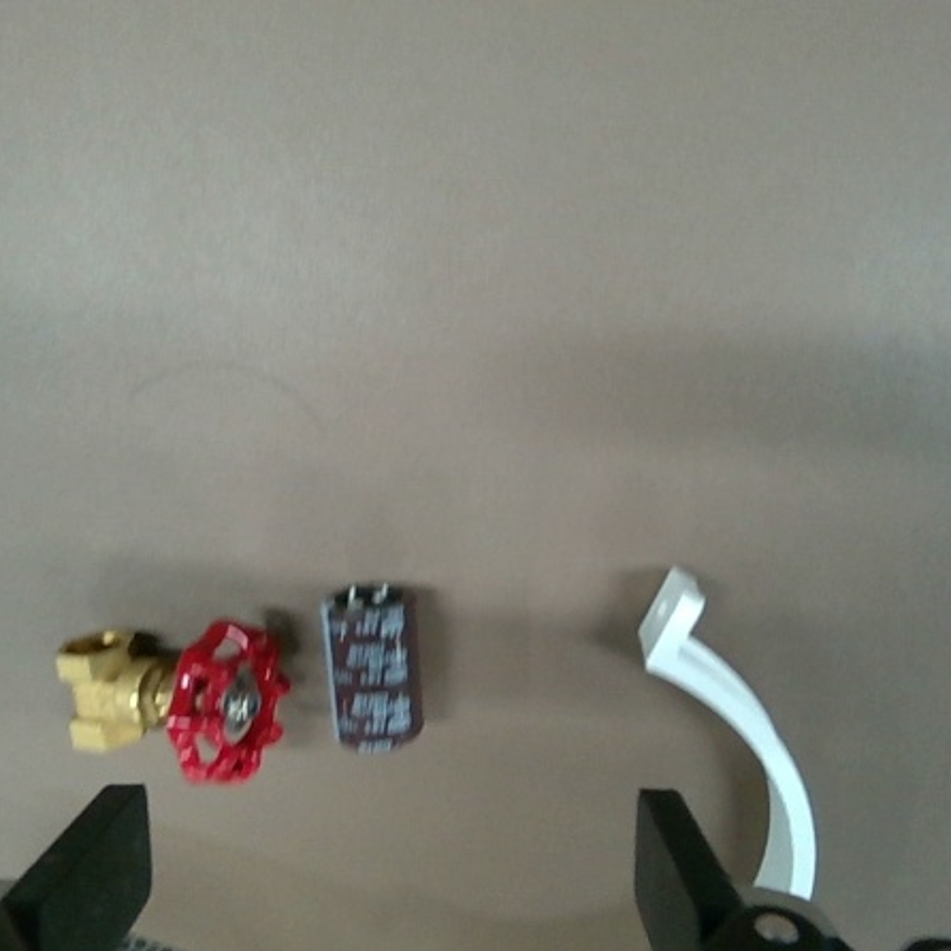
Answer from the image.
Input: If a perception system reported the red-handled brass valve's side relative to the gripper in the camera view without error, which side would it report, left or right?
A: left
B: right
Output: A: left
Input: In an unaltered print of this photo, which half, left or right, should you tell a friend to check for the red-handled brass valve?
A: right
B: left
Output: B: left
